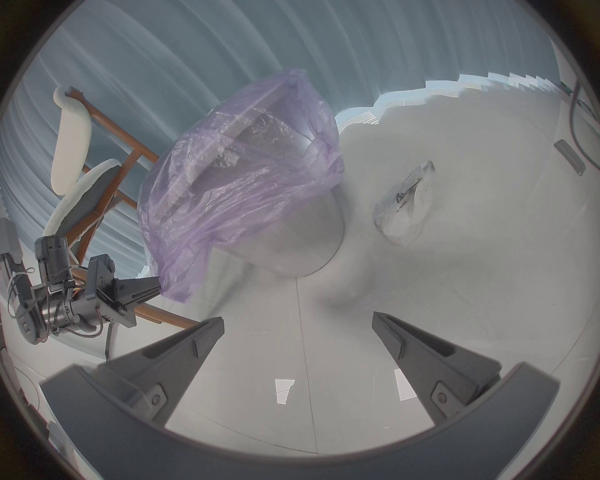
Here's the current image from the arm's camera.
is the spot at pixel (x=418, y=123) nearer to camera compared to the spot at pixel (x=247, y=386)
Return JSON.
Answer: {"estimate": false}
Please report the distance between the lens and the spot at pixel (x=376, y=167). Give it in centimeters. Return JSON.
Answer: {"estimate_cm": 31.4}
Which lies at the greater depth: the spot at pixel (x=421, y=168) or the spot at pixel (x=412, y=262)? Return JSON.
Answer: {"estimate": "spot at pixel (x=412, y=262)"}
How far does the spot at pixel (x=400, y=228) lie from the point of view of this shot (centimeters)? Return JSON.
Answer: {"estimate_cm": 21.3}
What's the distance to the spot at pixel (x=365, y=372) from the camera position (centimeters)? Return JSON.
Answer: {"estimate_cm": 14.7}
